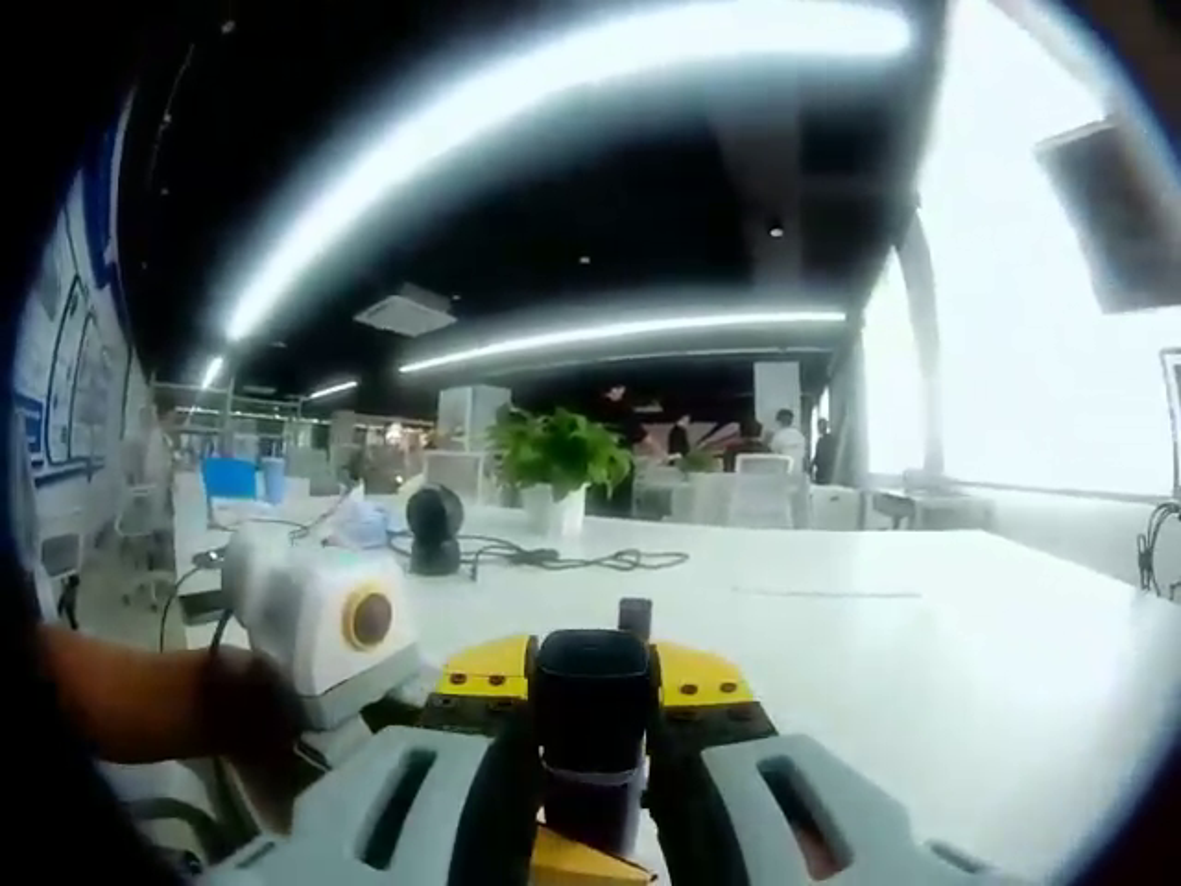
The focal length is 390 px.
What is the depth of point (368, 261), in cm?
258.4
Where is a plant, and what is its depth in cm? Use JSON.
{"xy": [563, 451], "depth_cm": 91.3}
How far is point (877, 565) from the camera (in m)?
0.607
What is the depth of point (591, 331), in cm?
415.9
